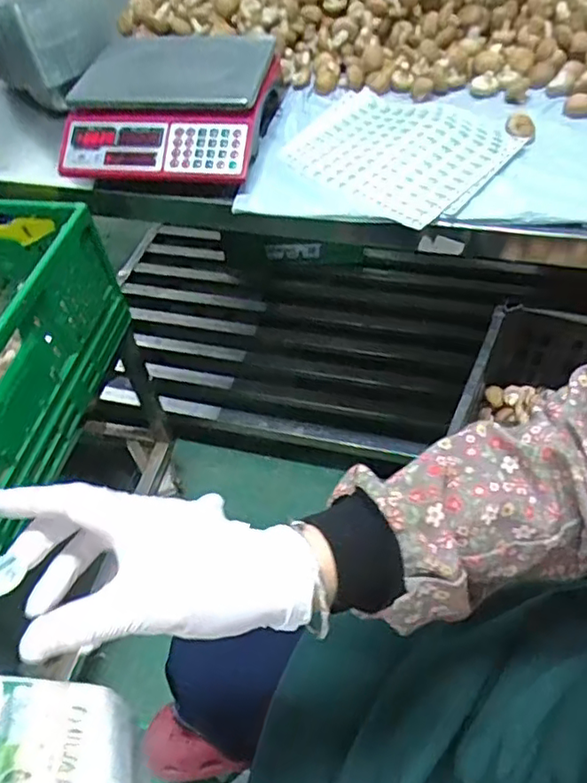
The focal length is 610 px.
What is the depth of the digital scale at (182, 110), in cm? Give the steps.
Opposite edges: (66, 100), (268, 100)
True size ≈ 31.8 cm
Apparent size = 268 − 66 = 202 px
Depth = focal length × true size ÷ apparent size = 610 × 31.8 ÷ 202 = 96.0 cm
